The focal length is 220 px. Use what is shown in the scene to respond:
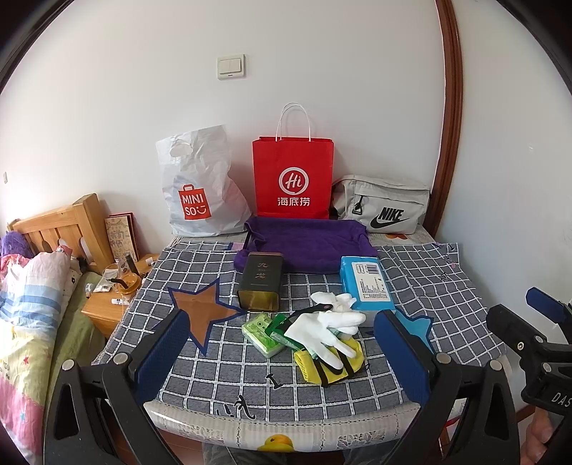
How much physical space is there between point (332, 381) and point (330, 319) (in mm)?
102

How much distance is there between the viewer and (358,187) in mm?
637

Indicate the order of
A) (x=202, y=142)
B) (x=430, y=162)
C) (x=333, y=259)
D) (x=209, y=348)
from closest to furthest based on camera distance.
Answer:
1. (x=209, y=348)
2. (x=202, y=142)
3. (x=333, y=259)
4. (x=430, y=162)

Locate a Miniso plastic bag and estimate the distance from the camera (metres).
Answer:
[198,186], 0.527 metres

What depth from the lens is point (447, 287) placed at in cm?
46.3

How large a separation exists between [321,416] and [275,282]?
0.256 meters

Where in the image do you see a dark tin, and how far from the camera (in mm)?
(261, 281), 417 mm

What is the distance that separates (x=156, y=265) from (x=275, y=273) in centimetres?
34.3

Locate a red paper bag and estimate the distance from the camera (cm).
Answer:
(293, 179), 61.2 cm

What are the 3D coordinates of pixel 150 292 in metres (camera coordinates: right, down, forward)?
(-0.312, 0.104, 0.445)

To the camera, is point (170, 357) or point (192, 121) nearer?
point (170, 357)

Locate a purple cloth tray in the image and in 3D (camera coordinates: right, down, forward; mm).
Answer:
[307, 243], at (72, -14, 625)

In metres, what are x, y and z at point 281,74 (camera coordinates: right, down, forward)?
(-0.003, -0.542, 0.526)

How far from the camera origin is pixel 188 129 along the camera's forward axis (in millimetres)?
610

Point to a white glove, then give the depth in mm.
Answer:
[323,331], 328 mm

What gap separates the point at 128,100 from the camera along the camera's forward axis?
513mm

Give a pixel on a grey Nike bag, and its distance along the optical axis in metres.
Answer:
(382,204), 0.635 metres

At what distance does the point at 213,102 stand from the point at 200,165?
26.5 centimetres

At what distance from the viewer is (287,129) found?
0.633 m

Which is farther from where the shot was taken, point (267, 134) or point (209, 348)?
point (267, 134)

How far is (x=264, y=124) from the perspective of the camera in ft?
2.032

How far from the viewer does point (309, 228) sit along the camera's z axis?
2.212 feet

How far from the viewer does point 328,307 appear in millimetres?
353
